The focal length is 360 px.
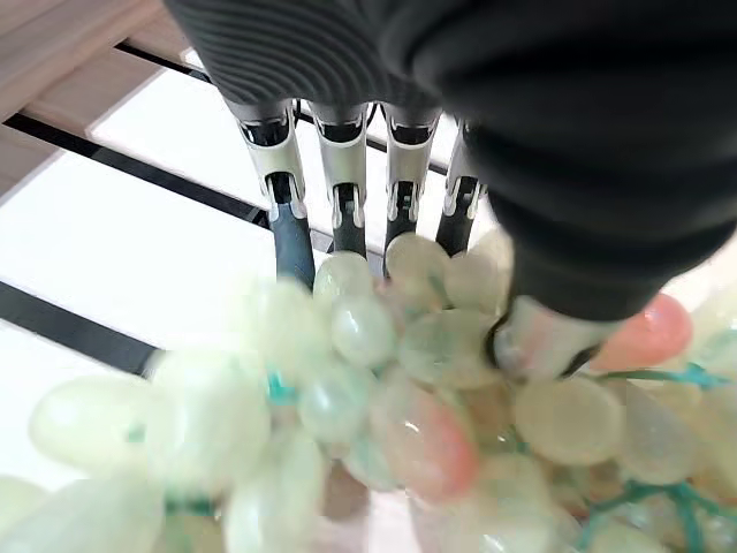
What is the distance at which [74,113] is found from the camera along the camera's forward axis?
0.542ft

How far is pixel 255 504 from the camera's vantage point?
89mm

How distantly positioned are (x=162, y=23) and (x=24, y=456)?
22.1 cm

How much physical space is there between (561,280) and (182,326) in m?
0.119

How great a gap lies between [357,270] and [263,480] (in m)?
0.067

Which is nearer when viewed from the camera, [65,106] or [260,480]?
[260,480]

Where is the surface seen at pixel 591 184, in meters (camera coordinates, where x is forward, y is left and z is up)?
(0.046, -0.028, 0.015)

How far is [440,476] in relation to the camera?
91 millimetres

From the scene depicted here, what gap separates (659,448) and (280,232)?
0.430 ft

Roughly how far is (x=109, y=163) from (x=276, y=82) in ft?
0.413

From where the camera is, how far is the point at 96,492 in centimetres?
8.2

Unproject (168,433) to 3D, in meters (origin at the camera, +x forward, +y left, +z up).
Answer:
(0.094, 0.053, -0.035)

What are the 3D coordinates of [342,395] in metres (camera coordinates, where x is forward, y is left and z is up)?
(0.101, 0.009, -0.027)

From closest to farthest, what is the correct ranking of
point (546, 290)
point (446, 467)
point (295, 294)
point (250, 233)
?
point (546, 290) → point (446, 467) → point (295, 294) → point (250, 233)

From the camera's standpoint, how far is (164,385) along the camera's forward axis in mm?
100

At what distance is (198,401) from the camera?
0.308ft

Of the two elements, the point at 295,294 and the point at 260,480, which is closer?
the point at 260,480

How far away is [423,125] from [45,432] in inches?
5.76

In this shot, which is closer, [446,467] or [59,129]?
[446,467]

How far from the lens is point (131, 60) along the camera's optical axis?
0.184 m

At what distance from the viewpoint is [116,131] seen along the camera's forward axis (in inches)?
6.48

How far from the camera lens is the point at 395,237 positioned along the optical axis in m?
0.144

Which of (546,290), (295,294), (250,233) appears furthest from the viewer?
(250,233)
